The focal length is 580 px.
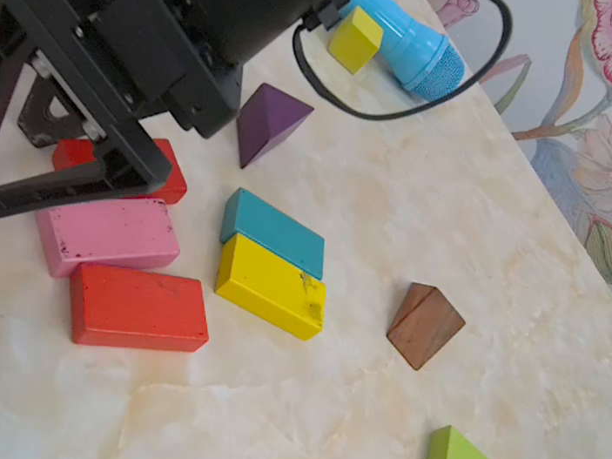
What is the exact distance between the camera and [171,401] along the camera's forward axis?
24.9cm

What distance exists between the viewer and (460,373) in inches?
15.81

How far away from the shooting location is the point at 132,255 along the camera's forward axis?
0.250 m

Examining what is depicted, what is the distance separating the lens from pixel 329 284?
1.168 feet

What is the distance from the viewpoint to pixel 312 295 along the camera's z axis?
0.320m

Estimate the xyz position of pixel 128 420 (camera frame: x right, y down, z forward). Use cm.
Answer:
(-7.5, 7.5, 23.1)

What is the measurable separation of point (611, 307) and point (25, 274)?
56.5 cm

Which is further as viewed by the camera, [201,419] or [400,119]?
[400,119]

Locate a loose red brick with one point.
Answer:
(178,188)

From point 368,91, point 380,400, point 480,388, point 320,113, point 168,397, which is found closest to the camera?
point 168,397

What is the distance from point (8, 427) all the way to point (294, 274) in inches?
6.42

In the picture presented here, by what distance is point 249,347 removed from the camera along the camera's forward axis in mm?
293

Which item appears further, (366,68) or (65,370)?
(366,68)

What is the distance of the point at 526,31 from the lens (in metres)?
0.693

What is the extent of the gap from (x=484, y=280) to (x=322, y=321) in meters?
0.211

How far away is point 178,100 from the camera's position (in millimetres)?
173

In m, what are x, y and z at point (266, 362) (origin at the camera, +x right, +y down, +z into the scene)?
(-0.021, 0.065, 0.295)
